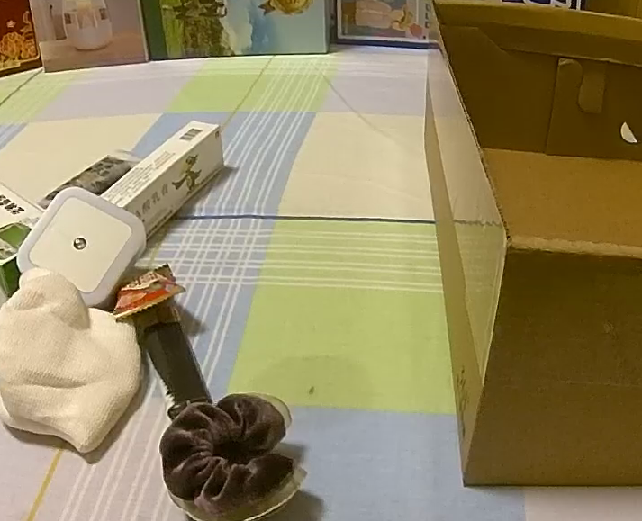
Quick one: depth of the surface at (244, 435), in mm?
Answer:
Approximately 274mm.
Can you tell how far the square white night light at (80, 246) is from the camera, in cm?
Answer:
Approximately 38.5cm.
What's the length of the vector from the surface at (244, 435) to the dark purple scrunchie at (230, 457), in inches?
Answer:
Approximately 0.4in.
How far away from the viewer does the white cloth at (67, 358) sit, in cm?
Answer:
Approximately 31.9cm.
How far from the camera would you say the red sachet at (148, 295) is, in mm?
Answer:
Approximately 367mm.
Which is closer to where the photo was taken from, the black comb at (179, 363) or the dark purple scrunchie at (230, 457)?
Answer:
The dark purple scrunchie.
